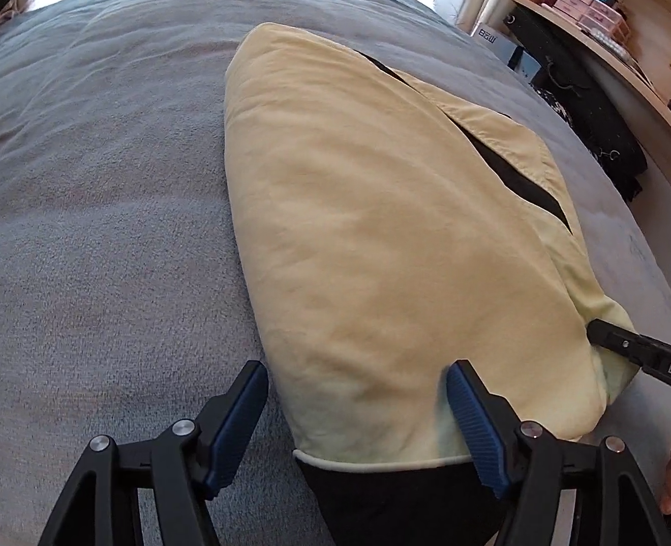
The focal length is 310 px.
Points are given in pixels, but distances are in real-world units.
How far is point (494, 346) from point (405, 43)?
0.53 m

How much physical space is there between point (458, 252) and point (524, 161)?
0.19 metres

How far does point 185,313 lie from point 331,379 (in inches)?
3.14

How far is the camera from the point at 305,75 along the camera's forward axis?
0.15m

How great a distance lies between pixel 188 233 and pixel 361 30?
46.7cm

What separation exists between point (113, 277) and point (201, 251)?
5.1 centimetres

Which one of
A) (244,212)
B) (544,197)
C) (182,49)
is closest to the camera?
(244,212)

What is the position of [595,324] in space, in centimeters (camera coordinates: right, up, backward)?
(19.3, -3.6, -17.1)

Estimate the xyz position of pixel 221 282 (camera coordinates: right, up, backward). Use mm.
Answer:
(-56, -4, -148)

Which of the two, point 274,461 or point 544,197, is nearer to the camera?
point 274,461

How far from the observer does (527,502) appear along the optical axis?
4.2cm

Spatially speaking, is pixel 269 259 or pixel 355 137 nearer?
pixel 269 259

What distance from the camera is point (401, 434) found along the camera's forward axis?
10.0cm

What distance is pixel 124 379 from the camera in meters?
0.11

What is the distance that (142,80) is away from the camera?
219 millimetres

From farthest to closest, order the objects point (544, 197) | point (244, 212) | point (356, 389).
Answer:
point (544, 197), point (244, 212), point (356, 389)

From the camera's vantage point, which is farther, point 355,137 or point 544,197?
point 544,197

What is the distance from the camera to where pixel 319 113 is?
0.462 ft

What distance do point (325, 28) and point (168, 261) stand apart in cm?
43.6

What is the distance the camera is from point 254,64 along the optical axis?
0.508 feet

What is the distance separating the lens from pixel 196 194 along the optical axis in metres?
0.17

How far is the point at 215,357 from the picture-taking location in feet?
0.42

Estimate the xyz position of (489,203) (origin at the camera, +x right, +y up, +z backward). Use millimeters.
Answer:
(88, 41, -161)
